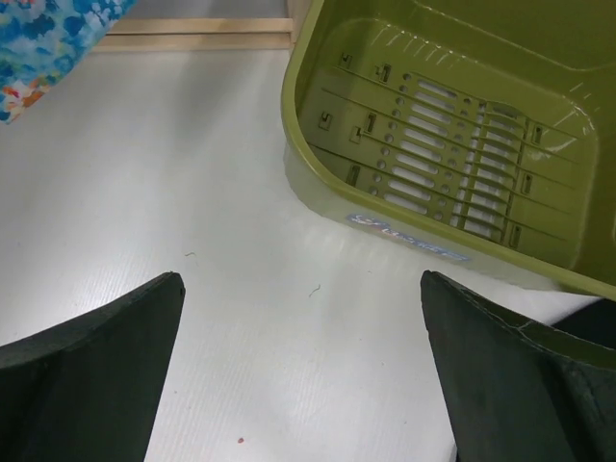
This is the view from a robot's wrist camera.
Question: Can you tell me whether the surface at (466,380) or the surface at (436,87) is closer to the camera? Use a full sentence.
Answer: The surface at (466,380) and the surface at (436,87) differ in depth, and the closer of them is the surface at (466,380).

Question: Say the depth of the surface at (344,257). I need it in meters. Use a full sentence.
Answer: Seen from the camera, the surface at (344,257) lies at a depth of 0.455 meters.

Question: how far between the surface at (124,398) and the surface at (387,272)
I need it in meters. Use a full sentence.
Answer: The surface at (124,398) and the surface at (387,272) are 0.382 meters apart.

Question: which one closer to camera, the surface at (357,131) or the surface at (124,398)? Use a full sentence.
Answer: Comparing the surface at (357,131) with the surface at (124,398), the nearer to the camera is the surface at (124,398).

